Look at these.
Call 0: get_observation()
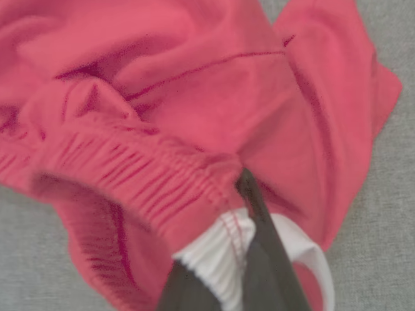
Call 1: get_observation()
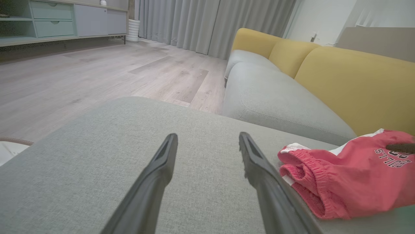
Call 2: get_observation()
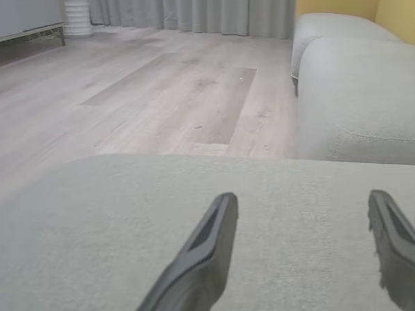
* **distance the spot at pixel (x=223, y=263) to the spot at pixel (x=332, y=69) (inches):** 39
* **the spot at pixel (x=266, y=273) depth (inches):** 10
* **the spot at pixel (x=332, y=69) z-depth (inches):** 38
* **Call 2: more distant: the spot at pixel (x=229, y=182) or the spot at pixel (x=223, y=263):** spot at pixel (x=229, y=182)
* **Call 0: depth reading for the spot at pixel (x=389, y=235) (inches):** 6
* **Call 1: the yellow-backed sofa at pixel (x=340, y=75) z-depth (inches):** 37
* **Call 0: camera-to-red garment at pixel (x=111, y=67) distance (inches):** 5
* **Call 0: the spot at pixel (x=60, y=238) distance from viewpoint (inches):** 7
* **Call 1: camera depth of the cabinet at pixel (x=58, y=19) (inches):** 57
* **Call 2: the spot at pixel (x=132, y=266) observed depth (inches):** 11
